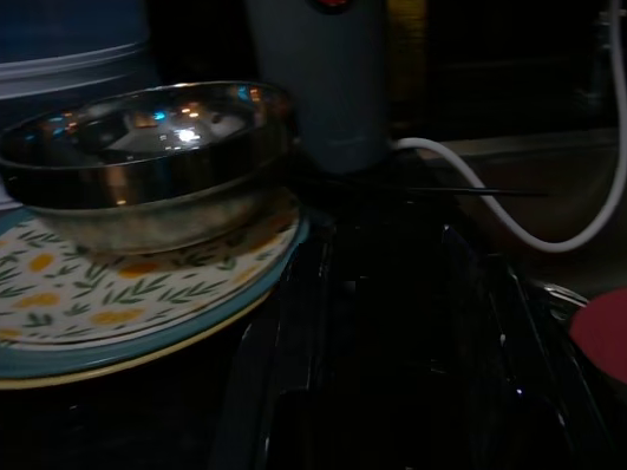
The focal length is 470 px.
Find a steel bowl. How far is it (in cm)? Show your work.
Location: (155, 169)
Edges: (18, 200), (290, 140)
Apparent size = sqrt((290 - 18)^2 + (200 - 140)^2) = 279 px
Physical size: about 14.4 cm
Distance from the camera = focal length * physical size / apparent size = 470 * 14.4 / 279 = 24.3 cm
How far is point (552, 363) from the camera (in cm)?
6.7
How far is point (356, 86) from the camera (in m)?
0.392
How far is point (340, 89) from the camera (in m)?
0.388
